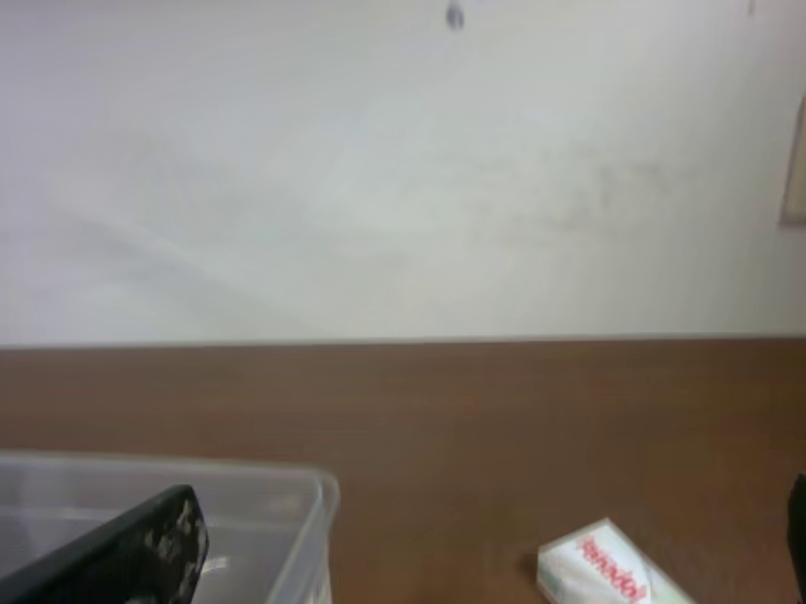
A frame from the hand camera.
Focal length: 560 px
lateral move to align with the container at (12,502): Left 24.3 cm
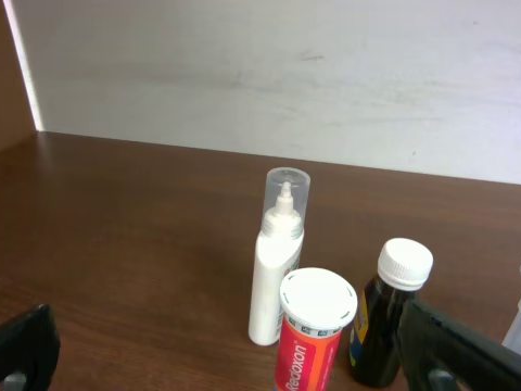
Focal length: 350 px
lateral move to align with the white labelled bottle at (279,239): Right 3.4 cm
